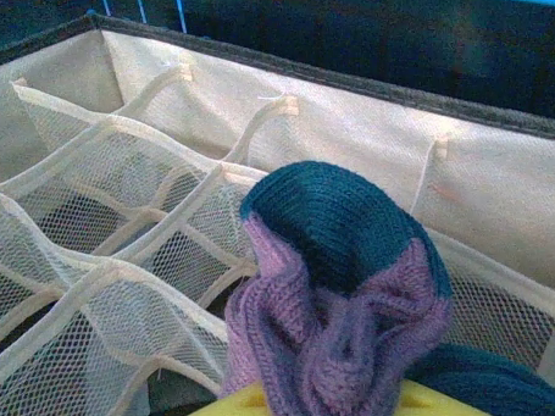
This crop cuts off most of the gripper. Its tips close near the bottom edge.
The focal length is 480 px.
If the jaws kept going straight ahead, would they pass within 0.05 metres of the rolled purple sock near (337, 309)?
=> yes
